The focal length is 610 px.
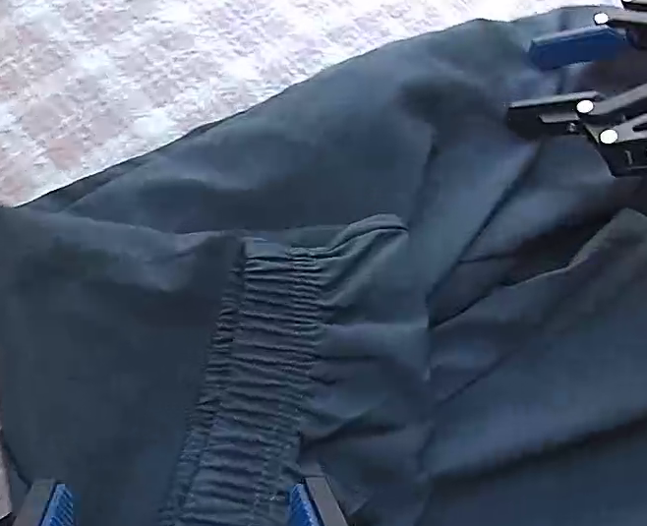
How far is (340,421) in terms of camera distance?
0.187m

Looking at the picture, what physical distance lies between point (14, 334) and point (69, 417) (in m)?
0.033

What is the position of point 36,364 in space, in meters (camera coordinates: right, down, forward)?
(-0.088, 0.031, 0.170)

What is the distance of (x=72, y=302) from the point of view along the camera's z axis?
0.176 m

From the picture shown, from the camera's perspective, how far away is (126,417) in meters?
0.169

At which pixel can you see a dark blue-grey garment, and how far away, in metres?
[487,356], 0.230 metres

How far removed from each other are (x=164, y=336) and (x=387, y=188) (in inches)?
4.32

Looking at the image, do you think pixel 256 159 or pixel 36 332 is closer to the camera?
pixel 36 332

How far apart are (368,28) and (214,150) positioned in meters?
0.127

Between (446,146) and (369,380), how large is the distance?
12.0cm

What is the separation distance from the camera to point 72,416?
0.547ft

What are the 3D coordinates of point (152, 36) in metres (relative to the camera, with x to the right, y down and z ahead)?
(-0.069, -0.099, 0.241)

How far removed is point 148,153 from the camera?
216 mm

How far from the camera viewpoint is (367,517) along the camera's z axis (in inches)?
7.36

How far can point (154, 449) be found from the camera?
0.547 ft

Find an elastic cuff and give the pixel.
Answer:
[251, 376]

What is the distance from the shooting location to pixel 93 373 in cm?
17.2
